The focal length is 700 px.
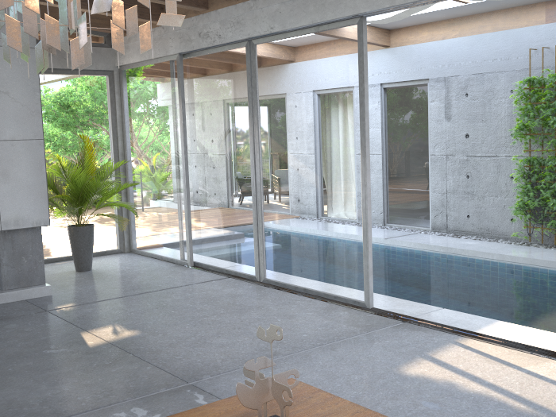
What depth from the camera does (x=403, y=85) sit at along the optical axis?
11.6m

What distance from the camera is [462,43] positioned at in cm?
1054

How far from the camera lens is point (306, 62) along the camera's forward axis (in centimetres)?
712

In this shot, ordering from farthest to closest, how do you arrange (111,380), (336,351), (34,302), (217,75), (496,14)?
(496,14) → (217,75) → (34,302) → (336,351) → (111,380)

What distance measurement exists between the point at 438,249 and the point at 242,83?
390 cm

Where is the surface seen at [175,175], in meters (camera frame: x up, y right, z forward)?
(0.44, -1.33, 9.37)

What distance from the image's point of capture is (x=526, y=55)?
9.67 metres

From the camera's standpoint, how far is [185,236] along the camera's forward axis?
9.32m

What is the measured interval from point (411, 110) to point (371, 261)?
5565 mm

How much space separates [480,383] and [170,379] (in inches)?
84.3

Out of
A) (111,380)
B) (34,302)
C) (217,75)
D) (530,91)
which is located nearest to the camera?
(111,380)

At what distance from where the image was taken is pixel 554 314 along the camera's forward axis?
6.38 m

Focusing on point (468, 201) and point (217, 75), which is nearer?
point (217, 75)

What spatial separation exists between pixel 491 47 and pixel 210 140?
4.45m

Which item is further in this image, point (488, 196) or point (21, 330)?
point (488, 196)

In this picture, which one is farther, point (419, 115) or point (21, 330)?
point (419, 115)

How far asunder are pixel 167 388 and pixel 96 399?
1.52 ft

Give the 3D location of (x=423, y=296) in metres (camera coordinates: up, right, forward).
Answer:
(-0.93, 1.54, 7.33)

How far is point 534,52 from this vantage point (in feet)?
31.4

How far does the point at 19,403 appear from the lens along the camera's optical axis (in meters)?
4.71

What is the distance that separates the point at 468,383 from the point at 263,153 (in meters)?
3.97

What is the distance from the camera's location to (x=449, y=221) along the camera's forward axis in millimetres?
11070

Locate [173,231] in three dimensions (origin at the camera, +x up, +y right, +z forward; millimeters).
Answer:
(-309, -1395, 9582)
